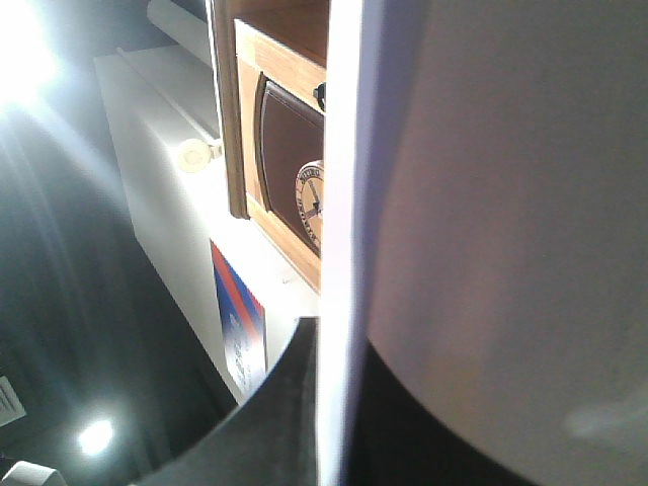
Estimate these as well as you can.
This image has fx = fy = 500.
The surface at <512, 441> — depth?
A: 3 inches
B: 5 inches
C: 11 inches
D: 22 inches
C
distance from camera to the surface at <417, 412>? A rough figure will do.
3 inches
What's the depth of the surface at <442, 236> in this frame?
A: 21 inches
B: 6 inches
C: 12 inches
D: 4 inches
B
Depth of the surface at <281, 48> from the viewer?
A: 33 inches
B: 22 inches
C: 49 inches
A
